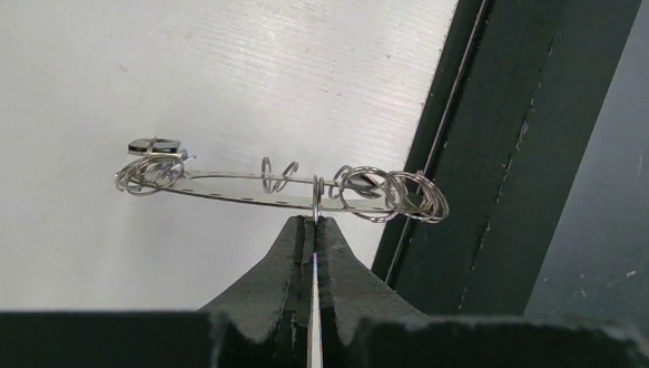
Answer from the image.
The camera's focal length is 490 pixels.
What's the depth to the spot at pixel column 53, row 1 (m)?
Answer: Approximately 0.33 metres
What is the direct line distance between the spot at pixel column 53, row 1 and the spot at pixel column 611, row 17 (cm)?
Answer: Approximately 44 centimetres
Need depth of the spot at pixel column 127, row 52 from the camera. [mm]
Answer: Approximately 343 millimetres
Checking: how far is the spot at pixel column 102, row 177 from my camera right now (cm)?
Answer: Approximately 36 centimetres
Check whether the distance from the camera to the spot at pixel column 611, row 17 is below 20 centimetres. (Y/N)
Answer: N
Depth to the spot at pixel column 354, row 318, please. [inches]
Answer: Approximately 3 inches
